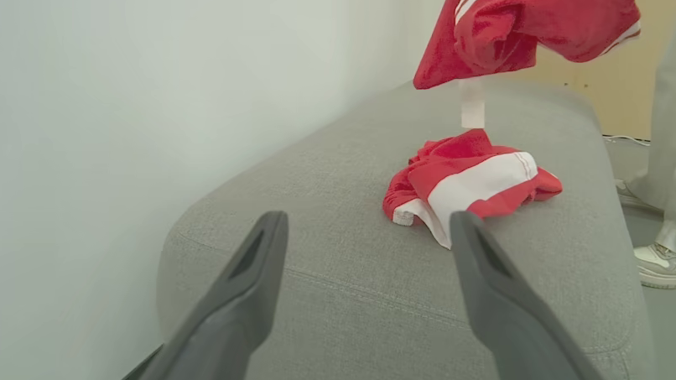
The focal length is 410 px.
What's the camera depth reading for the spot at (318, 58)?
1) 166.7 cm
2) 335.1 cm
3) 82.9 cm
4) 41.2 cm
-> 3
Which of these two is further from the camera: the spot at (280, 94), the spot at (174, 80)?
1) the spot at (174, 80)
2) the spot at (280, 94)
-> 2
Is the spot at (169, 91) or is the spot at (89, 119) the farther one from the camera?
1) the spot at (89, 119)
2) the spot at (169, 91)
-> 2
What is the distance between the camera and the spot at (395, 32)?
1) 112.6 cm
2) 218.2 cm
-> 1
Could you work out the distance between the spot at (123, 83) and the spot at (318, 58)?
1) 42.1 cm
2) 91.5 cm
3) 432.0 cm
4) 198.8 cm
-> 1
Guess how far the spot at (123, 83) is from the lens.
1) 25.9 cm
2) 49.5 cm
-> 2
